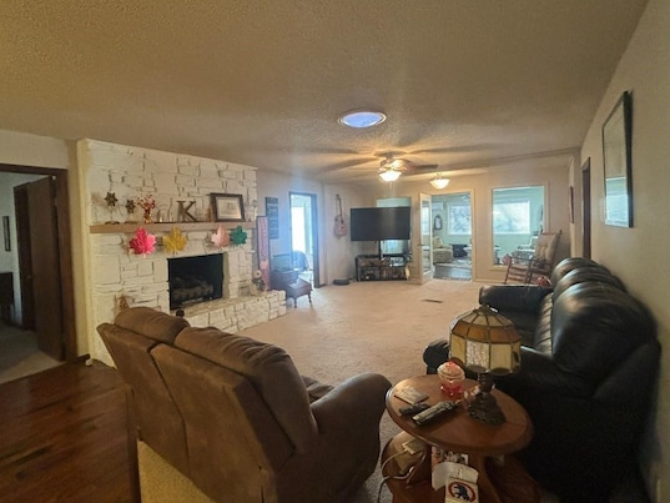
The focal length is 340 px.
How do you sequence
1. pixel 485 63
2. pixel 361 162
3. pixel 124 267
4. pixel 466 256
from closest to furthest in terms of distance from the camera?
1. pixel 485 63
2. pixel 124 267
3. pixel 361 162
4. pixel 466 256

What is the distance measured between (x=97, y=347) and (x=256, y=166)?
3171 mm

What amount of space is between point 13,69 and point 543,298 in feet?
14.2

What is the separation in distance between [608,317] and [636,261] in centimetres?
61

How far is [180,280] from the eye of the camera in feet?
14.6

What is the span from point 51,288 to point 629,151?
501 centimetres

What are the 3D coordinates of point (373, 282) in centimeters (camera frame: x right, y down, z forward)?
(86, 69, 794)

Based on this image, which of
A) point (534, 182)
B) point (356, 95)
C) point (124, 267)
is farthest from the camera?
point (534, 182)

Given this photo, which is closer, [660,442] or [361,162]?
[660,442]

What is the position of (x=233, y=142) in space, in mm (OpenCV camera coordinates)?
(-1108, -1189, 3637)

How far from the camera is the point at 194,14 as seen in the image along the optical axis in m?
1.41

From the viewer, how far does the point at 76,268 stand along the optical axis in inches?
139

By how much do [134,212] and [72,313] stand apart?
48.1 inches

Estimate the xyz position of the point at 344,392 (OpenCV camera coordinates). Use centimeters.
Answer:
(4, 66, 166)

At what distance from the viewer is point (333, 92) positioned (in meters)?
2.38

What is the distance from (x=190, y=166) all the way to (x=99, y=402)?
108 inches

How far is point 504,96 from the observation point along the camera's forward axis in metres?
2.63

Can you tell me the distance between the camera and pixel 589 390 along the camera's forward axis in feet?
5.32

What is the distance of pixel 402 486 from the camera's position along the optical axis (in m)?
1.39

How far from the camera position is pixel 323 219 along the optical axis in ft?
24.4

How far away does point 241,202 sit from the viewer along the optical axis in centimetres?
492

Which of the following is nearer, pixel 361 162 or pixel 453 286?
pixel 361 162
